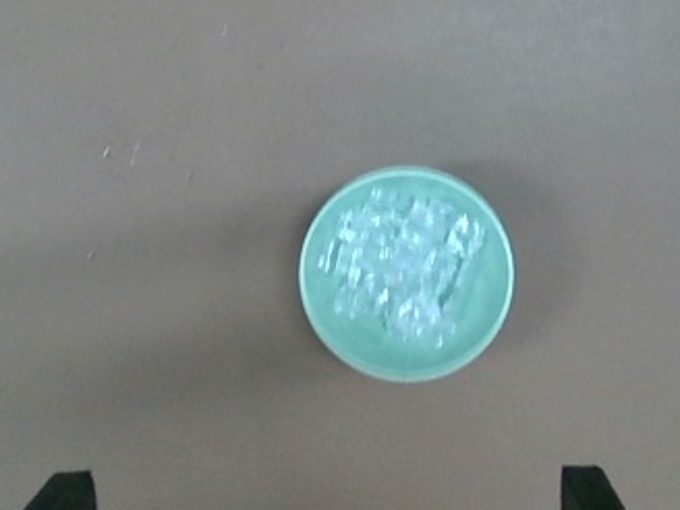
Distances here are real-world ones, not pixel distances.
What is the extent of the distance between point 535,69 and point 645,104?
0.253ft

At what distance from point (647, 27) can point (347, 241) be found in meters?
0.244

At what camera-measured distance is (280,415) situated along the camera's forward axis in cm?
58.8

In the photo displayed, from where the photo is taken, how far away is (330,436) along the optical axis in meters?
0.587

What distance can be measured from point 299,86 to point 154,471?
0.300m

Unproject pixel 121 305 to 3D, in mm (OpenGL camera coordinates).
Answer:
(-156, -35, -588)

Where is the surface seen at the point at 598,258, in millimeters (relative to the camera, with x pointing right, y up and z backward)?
(177, -2, -541)

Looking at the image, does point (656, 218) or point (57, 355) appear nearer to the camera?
point (656, 218)

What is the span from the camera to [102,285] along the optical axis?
586mm

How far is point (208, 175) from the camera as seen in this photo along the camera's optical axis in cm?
56.3

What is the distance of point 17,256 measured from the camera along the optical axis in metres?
0.590

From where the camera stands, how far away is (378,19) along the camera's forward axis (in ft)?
1.740

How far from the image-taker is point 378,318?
539mm

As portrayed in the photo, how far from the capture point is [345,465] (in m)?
0.589

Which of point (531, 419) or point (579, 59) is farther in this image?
point (531, 419)

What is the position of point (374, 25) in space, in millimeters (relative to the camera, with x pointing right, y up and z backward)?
(23, 155, -531)

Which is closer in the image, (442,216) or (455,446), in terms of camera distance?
(442,216)

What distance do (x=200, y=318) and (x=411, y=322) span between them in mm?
154

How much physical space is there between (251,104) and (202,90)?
0.119 feet

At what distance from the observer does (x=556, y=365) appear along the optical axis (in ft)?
1.831

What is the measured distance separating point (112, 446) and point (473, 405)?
265 millimetres
